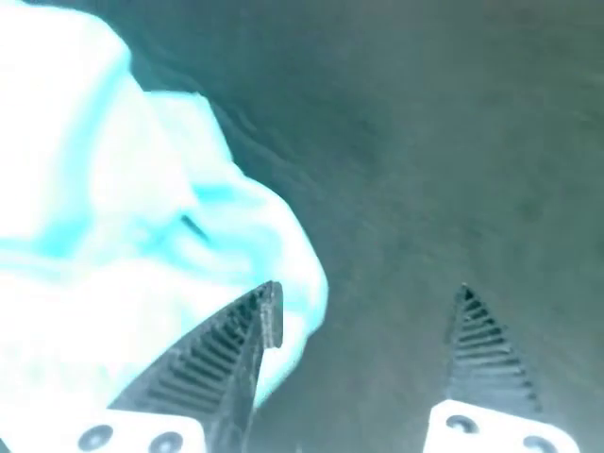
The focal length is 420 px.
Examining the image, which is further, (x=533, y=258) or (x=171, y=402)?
(x=533, y=258)

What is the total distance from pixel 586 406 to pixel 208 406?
0.585ft

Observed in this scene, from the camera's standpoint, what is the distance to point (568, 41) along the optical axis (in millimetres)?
182

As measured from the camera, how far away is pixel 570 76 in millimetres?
183

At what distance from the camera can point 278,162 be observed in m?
0.192

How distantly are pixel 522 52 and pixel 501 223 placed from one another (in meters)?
0.074

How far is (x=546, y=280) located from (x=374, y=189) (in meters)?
0.084

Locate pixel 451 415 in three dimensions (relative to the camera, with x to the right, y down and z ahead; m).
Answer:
(0.025, 0.034, 0.078)

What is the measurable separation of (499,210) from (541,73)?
0.062m

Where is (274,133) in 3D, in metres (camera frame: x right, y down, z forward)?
(-0.019, -0.042, 0.192)

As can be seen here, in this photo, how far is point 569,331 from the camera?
184 millimetres

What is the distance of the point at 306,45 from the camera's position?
19.0cm

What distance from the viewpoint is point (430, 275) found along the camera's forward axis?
188 mm

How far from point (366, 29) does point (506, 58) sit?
0.062 meters

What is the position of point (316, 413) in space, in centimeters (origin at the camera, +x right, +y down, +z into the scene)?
(0.0, 8.4, 19.1)

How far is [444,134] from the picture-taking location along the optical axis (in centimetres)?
18.8

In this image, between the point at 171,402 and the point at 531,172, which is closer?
the point at 171,402

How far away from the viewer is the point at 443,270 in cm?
18.8

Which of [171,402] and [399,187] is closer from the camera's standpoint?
[171,402]

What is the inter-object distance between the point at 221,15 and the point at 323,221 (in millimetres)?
103

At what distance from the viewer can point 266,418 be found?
19.3 centimetres
